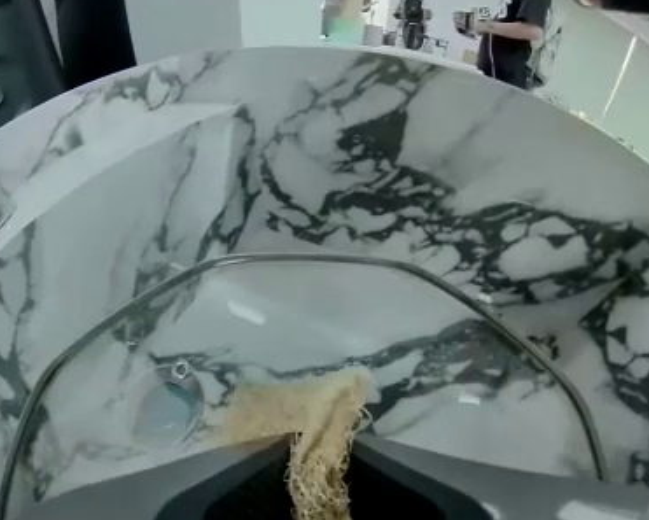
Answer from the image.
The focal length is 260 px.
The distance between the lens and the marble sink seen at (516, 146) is 0.140 metres.
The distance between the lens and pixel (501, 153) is 0.147 metres.
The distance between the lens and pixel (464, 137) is 0.153 metres.
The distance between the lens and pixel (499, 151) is 0.147 metres.
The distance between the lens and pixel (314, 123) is 0.193 metres.
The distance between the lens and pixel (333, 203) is 0.231 metres.
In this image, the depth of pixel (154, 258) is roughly 0.162 metres.
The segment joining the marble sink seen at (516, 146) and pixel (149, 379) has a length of 0.291 metres.
